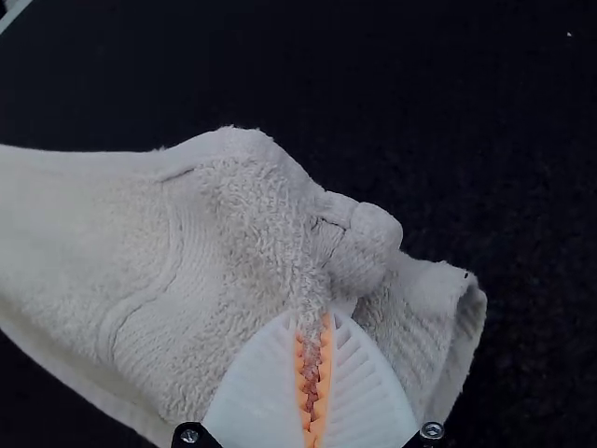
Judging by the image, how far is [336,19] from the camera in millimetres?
263

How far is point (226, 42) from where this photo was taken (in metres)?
0.287

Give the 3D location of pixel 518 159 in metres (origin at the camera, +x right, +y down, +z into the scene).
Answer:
(0.080, -0.028, 0.178)

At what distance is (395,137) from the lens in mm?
203

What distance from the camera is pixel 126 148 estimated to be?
26.4 centimetres

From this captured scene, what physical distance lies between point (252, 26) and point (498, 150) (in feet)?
0.576

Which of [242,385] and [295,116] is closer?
[242,385]

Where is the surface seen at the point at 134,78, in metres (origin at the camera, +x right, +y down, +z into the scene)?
(-0.111, -0.100, 0.305)

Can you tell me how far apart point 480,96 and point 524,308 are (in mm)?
96

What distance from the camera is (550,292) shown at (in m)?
0.148

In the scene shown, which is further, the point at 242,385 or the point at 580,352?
the point at 580,352

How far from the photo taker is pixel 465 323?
0.457 ft

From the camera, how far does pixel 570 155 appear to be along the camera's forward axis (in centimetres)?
17.0

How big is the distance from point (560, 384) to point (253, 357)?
0.092 m

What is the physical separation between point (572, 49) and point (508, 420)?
0.171m

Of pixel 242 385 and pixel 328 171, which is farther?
pixel 328 171

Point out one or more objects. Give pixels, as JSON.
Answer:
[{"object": "towel", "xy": [232, 242]}]

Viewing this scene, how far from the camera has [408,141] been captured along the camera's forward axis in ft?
0.656
